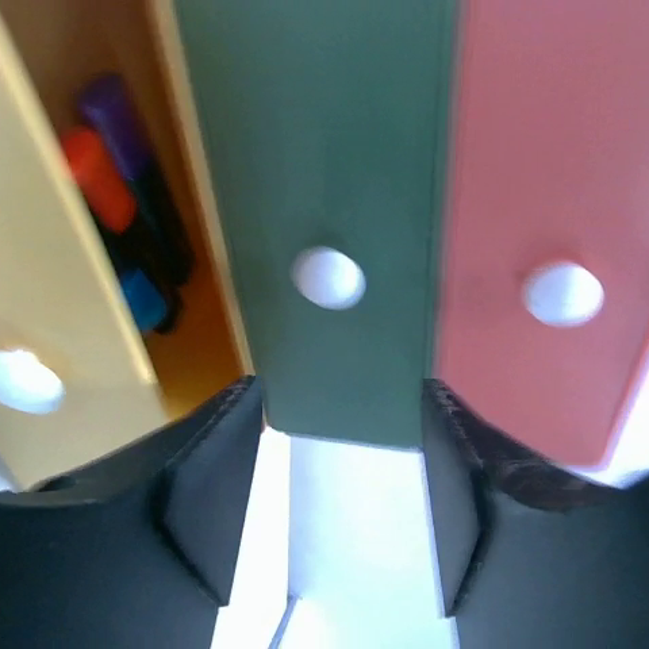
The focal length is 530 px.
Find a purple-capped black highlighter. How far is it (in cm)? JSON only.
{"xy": [106, 107], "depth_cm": 19.9}
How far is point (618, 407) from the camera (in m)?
0.200
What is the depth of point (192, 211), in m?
0.257
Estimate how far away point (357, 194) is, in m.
0.160
